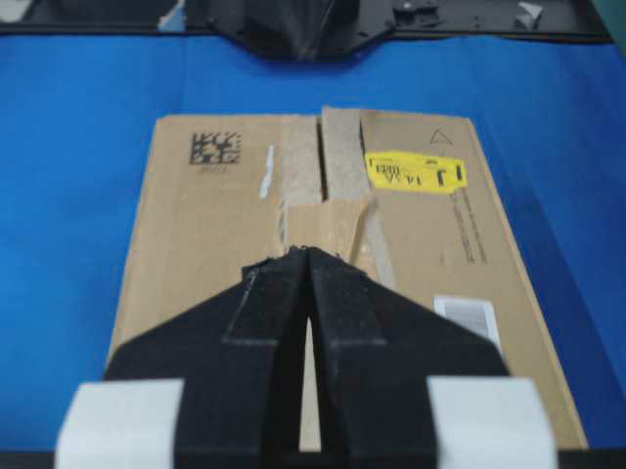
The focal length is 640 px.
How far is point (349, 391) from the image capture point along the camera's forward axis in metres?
0.085

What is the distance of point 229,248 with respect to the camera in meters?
0.342

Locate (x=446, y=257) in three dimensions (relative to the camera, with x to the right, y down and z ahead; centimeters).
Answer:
(7.3, 0.8, 33.8)

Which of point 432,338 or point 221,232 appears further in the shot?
point 221,232

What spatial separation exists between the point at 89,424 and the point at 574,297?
43.9cm

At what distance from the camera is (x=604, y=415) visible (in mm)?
391

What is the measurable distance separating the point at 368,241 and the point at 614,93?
1.457ft

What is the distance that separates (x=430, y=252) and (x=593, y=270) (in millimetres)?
203

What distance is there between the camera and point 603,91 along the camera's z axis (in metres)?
0.651

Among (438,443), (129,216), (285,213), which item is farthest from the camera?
(129,216)

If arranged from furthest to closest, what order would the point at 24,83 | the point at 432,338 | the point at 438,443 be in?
the point at 24,83
the point at 432,338
the point at 438,443

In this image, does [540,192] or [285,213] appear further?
[540,192]

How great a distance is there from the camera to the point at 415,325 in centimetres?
10.6

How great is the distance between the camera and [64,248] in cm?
47.4

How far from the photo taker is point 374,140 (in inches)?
15.82

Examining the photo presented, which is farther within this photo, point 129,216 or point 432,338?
point 129,216

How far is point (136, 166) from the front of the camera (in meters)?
0.544

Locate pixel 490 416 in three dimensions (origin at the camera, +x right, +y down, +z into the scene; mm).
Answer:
(23, 22, 80)

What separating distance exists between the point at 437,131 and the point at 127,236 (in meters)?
0.243

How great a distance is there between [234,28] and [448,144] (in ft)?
1.178

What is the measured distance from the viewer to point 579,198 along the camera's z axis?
0.535 m

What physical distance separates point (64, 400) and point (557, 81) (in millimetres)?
556

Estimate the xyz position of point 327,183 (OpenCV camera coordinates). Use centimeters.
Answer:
(1.0, -3.5, 37.9)
